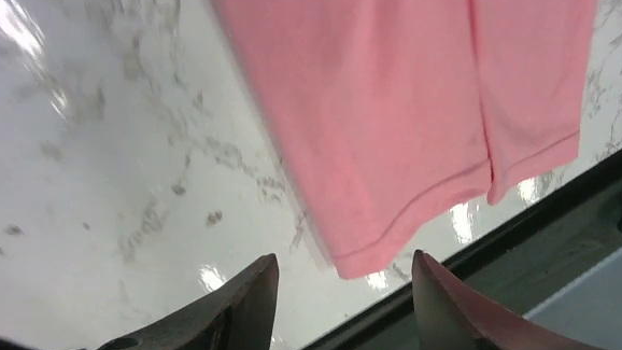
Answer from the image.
> Panning which way, right or left, would bring the pink hem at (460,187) through the centre of the view before it exits?
right
> In the camera image, does the pink hem fail to be on the gripper's right?
no
